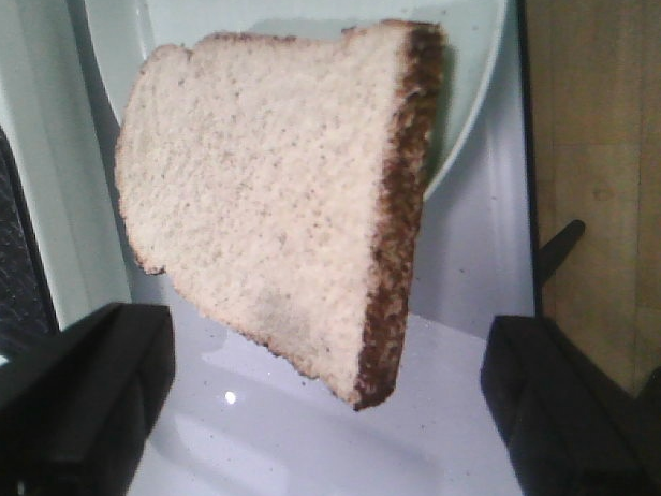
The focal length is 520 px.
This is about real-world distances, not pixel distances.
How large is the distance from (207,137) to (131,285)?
0.15 metres

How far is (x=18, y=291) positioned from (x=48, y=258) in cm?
5.4

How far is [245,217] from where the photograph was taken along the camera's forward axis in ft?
0.56

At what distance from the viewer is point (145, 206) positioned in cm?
21.1

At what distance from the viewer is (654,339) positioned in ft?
2.81

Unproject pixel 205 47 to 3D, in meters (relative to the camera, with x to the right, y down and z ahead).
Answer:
(-0.043, -0.069, 0.179)

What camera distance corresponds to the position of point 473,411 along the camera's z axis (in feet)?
0.58

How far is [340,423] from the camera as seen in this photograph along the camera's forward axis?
0.726 feet

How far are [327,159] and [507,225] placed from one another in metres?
0.06

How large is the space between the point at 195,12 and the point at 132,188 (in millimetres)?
74

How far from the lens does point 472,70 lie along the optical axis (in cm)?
13.8

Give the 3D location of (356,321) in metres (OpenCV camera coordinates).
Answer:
(0.007, 0.020, 0.142)

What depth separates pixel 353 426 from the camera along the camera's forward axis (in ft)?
0.71

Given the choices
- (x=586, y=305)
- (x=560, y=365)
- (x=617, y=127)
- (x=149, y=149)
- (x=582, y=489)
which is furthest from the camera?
(x=586, y=305)

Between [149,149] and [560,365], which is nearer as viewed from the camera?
[560,365]

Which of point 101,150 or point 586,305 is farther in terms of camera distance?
point 586,305

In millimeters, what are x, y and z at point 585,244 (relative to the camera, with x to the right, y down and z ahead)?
(424, -7, 879)

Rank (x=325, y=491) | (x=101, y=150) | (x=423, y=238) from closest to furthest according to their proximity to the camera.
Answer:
(x=423, y=238), (x=325, y=491), (x=101, y=150)

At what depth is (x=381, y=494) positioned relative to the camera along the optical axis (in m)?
0.22

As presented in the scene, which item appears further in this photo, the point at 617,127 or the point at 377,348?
the point at 617,127

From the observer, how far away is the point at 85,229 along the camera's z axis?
24.9cm

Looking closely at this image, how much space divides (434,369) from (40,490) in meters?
0.14

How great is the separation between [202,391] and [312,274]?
0.17 meters
